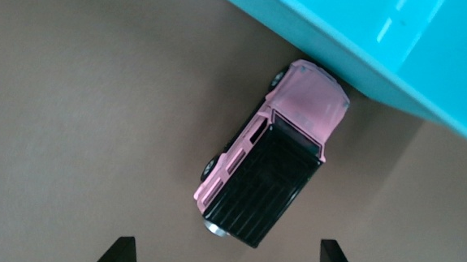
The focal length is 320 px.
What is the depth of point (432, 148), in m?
0.245
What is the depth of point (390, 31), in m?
0.228
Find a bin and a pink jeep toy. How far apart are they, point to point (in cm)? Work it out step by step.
Bin: at (379, 15), depth ≈ 22.4 cm
Pink jeep toy: at (270, 155), depth ≈ 19.1 cm
Offset across the image ≈ 12.7 cm
Depth offset = 22.4 − 19.1 = 3.3 cm
Straight-line distance = √(offset across the image² + depth offset²) = √(12.7² + 3.3²) = 13.1 cm
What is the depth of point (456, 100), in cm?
17.4
